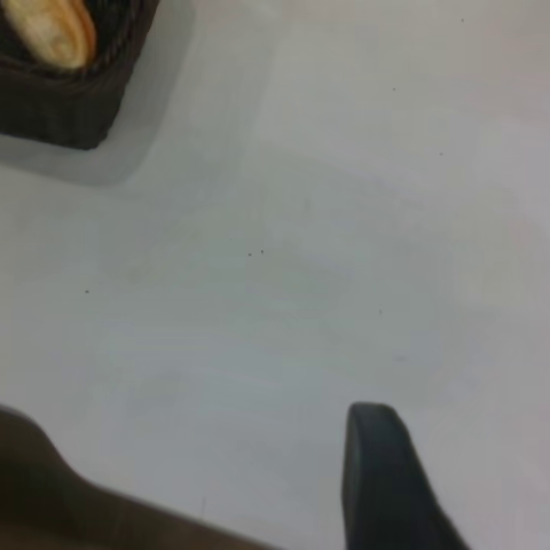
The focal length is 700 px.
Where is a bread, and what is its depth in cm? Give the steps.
Pixel: (52, 28)
Edge pixels: (18, 36), (95, 36)
Size in the image = 95 − 18 = 77 px
Real size ≈ 4.3 cm
Depth = focal length × real size / size in the image = 700 × 4.3 / 77 = 39.1 cm
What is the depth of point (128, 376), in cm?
42.9
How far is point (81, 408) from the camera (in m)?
0.419
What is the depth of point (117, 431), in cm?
41.4
